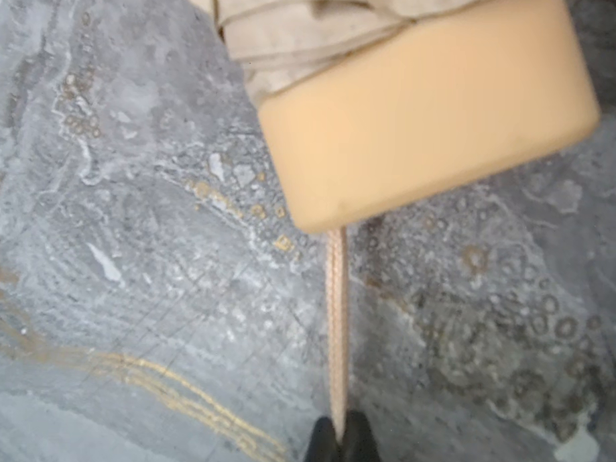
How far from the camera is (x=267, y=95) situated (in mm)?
69

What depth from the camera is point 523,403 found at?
3.58 inches

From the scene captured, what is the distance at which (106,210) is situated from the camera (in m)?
0.119

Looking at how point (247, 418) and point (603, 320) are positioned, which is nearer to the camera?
point (603, 320)

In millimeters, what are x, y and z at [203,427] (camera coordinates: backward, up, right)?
(-115, -43, -24)

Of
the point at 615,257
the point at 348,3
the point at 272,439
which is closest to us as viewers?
the point at 348,3

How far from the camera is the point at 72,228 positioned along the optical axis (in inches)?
4.81

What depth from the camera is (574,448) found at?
89mm

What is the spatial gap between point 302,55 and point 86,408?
0.106m

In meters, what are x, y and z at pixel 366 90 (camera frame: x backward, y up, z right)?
(-0.065, 0.020, 0.009)

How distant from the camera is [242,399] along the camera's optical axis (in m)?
0.111

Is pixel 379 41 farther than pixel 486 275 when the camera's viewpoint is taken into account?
No

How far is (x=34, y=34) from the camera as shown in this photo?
0.397ft

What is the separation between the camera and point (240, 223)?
0.107 meters

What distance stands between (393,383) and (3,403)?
107 millimetres

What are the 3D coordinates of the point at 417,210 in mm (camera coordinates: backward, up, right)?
(-94, 4, 23)

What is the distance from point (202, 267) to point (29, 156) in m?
0.057

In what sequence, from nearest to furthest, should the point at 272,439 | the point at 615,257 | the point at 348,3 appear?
1. the point at 348,3
2. the point at 615,257
3. the point at 272,439

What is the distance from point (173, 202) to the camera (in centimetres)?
11.2

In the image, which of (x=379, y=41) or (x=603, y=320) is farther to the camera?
(x=603, y=320)

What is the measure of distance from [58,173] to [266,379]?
7.3 centimetres

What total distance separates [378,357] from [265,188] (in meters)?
0.043
